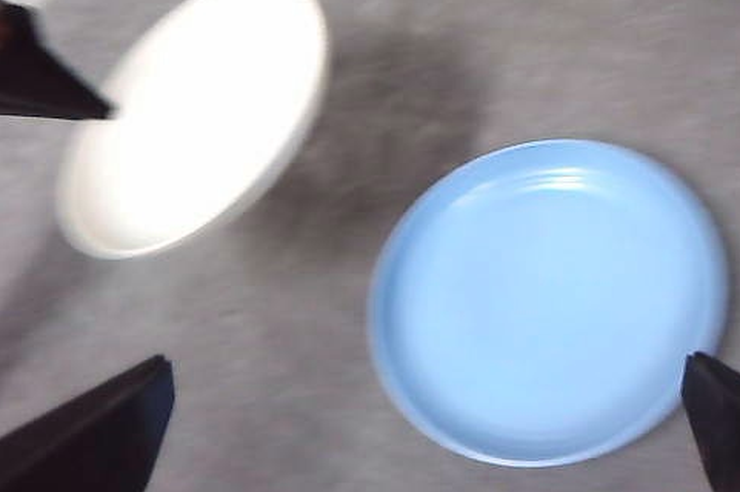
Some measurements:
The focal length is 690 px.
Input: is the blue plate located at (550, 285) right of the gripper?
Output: yes
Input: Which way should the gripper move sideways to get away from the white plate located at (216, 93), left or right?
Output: right
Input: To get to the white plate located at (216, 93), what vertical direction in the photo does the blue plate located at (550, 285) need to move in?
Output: up
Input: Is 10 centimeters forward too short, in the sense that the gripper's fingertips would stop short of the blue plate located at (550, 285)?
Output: yes
